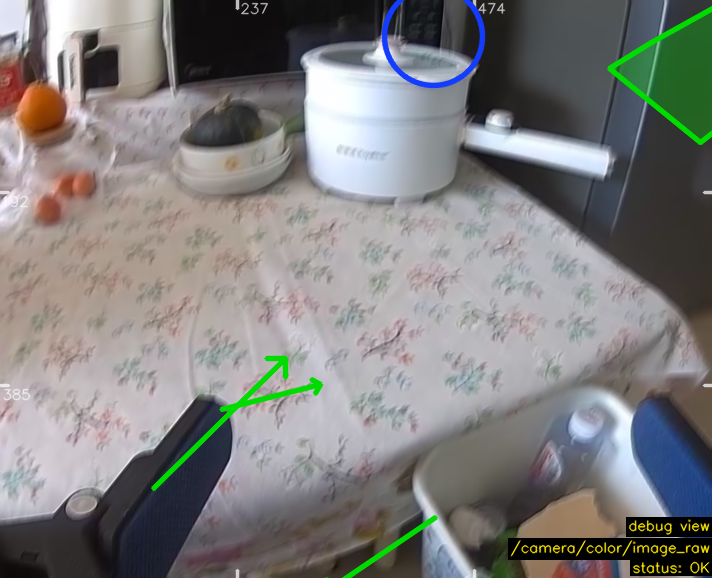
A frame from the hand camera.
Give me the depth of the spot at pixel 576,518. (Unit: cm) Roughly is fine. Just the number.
42
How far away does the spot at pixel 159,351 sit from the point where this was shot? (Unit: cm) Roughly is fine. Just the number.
41
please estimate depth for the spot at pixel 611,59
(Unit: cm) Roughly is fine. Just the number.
55
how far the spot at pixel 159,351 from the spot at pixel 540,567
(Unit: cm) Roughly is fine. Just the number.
41
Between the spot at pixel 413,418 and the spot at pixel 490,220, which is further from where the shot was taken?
spot at pixel 490,220
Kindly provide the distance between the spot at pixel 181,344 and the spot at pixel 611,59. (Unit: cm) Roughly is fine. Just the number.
65
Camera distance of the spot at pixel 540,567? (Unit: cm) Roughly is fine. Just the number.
38
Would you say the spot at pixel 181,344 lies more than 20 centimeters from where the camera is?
yes
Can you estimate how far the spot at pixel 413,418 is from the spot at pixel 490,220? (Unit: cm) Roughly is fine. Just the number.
33
